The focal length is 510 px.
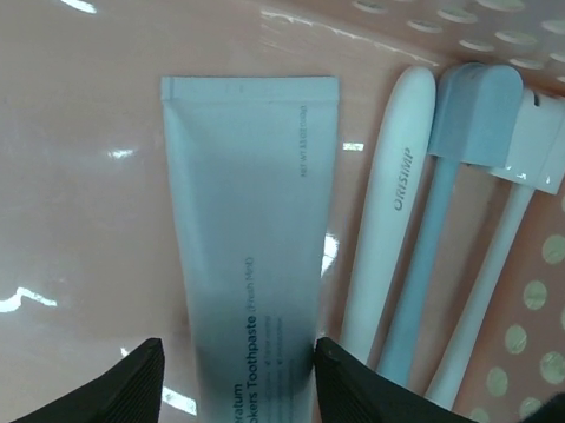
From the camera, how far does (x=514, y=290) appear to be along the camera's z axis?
6.37 inches

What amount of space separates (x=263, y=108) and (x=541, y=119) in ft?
0.26

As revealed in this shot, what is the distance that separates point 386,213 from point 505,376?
63 millimetres

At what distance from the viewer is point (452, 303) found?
170 millimetres

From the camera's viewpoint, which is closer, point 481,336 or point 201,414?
point 201,414

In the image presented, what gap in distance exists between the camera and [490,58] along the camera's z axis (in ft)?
0.46

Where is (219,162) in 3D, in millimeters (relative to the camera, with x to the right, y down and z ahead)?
(-16, -12, 126)

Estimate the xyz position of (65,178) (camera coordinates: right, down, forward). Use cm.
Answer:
(-6.2, -0.9, 14.3)

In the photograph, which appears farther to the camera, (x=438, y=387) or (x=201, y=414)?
(x=438, y=387)

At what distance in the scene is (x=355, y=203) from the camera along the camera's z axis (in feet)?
0.52

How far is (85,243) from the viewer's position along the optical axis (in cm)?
14.8

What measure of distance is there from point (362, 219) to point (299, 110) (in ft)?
0.13

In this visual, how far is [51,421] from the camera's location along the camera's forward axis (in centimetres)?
7.7

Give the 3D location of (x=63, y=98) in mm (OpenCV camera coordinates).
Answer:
(-61, -31, 137)

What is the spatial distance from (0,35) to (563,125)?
0.16m

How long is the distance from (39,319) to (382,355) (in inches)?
4.32

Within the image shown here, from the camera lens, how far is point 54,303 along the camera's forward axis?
0.15m

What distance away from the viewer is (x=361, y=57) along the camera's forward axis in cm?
14.9

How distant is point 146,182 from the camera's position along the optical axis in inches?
5.78

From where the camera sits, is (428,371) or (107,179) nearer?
(107,179)

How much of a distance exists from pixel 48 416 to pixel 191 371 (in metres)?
0.09
